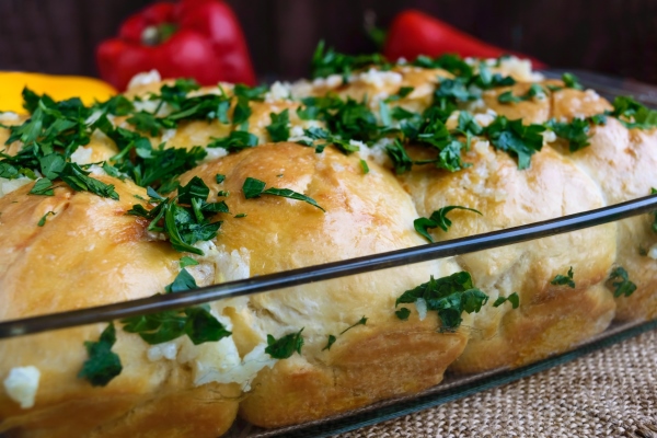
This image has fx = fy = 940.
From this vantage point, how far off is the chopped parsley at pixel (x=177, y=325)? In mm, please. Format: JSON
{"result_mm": 228}
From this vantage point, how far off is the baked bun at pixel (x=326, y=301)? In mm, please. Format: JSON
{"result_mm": 247}
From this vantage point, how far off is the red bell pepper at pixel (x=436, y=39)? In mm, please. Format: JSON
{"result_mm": 579}
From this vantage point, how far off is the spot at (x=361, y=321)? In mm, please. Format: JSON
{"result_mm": 250}
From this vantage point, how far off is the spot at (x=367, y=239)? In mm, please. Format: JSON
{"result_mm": 261}
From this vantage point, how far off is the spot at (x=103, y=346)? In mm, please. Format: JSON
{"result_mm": 227}
